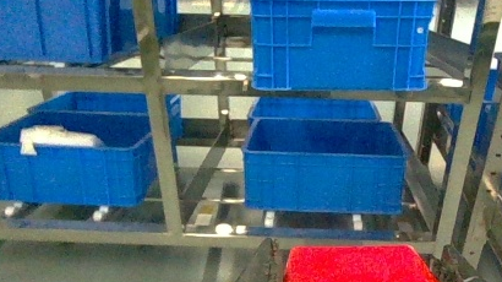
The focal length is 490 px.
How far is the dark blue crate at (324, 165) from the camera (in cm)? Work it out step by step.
Physical size ≈ 40.5 cm
Edge pixels: (243, 163), (404, 168)
Apparent size = √((404 - 243)² + (168 - 163)²) = 161 px
Depth = focal length · physical size / apparent size = 490 · 40.5 / 161 = 123.3 cm
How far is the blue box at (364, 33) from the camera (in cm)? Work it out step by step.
Physical size ≈ 30.4 cm
Edge pixels: (252, 33), (427, 33)
Apparent size = 427 - 252 = 175 px
Depth = focal length · physical size / apparent size = 490 · 30.4 / 175 = 85.1 cm
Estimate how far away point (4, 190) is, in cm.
129.3
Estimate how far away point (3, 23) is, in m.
1.014
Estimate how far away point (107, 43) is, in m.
1.056
